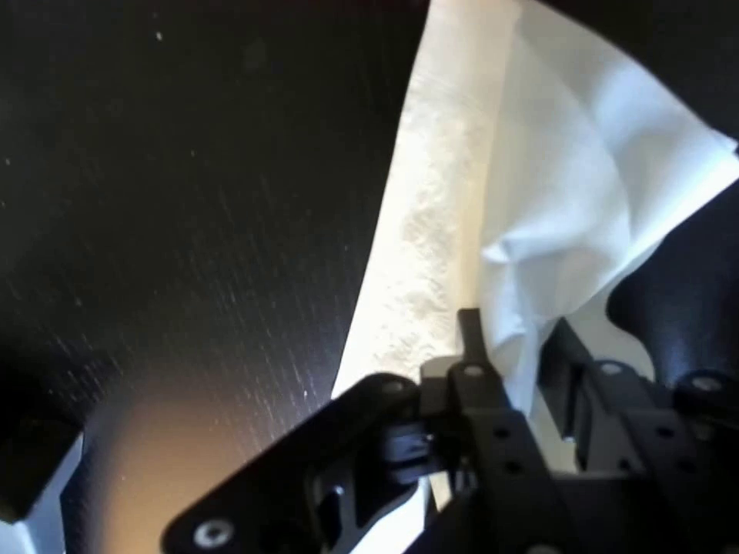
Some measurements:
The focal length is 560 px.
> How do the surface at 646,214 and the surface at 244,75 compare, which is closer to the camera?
Going with the surface at 646,214.
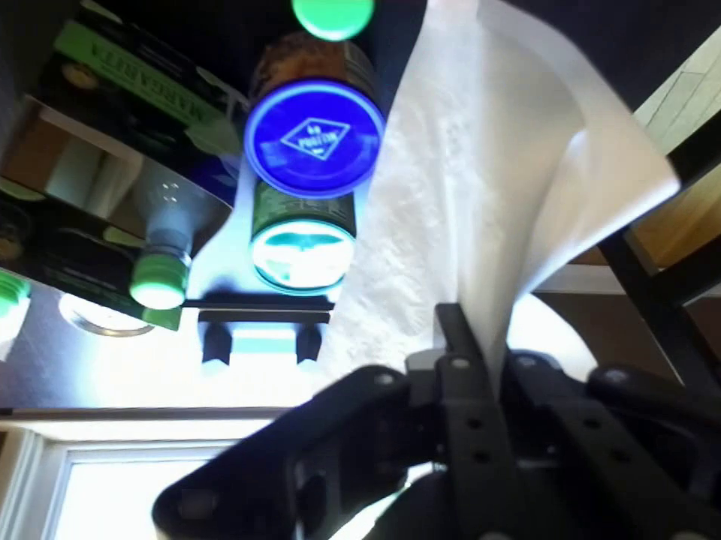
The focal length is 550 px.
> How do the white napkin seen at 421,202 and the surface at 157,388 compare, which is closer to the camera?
Going with the white napkin seen at 421,202.
